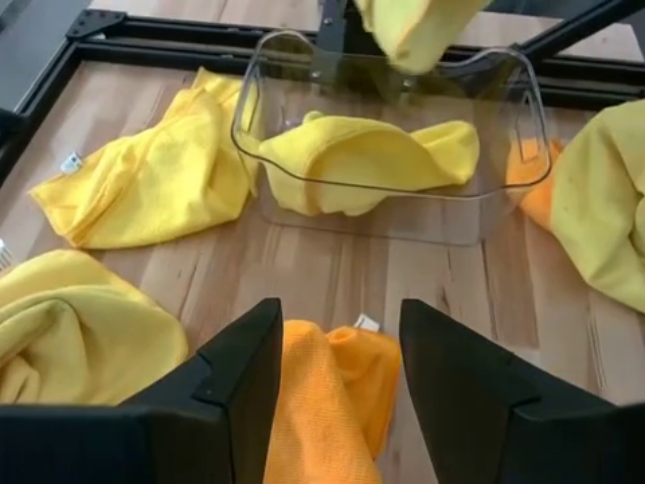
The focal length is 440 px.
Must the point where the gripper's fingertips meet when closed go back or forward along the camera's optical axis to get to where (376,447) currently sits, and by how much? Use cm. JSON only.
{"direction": "forward", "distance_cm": 21.4}

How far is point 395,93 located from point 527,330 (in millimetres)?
305

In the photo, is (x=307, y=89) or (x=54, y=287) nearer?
(x=54, y=287)

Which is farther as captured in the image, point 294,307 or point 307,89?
point 307,89

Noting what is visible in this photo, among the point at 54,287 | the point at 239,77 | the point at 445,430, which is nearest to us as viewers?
the point at 445,430

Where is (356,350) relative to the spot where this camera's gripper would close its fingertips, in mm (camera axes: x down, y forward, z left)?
(62, 223, -20)

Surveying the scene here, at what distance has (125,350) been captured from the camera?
342mm

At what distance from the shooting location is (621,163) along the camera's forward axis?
0.362 meters

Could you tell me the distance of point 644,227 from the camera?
0.364 metres

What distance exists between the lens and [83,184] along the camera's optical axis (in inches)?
17.12

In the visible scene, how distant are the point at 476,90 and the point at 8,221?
0.528m

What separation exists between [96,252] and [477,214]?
0.353 m

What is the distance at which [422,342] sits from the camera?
88mm

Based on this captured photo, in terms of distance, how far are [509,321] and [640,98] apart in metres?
0.338

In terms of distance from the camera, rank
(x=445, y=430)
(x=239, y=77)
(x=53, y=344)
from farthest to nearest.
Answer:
(x=239, y=77)
(x=53, y=344)
(x=445, y=430)

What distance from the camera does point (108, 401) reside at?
12.70 inches

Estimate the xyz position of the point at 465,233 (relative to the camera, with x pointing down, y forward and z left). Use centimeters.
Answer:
(-0.8, 40.7, -13.2)

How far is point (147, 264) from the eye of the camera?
0.403 metres

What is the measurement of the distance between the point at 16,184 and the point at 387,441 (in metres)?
0.443

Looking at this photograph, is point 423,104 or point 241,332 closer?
point 241,332

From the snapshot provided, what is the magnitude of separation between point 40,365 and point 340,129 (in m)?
0.287

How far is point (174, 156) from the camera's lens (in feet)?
1.388

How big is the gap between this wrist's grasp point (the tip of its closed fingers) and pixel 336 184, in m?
0.263

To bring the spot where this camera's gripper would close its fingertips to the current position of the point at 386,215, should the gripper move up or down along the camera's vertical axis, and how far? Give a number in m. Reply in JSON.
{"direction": "up", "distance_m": 0.044}

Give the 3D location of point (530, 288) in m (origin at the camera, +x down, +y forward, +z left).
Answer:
(0.042, 0.401, -0.188)

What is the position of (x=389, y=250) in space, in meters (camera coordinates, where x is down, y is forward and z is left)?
(0.008, 0.418, -0.063)

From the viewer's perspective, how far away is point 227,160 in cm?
44.2
